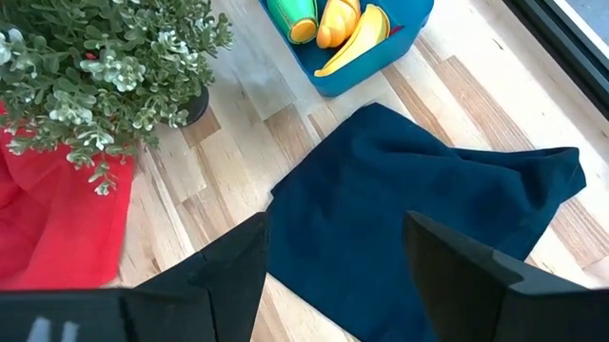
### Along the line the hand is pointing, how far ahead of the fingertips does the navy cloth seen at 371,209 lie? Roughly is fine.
16 centimetres

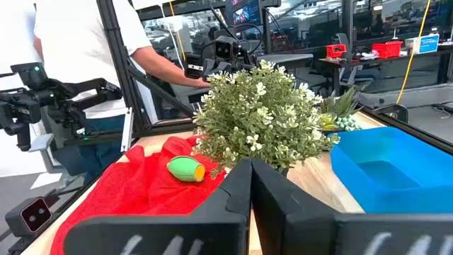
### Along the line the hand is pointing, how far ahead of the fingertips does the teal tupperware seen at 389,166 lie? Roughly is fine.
26 centimetres

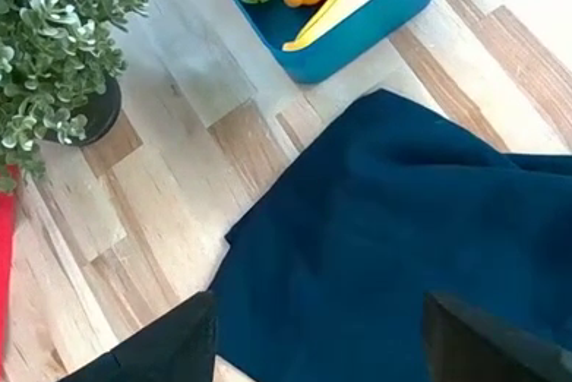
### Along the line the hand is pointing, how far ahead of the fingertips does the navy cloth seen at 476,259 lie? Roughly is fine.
16 centimetres

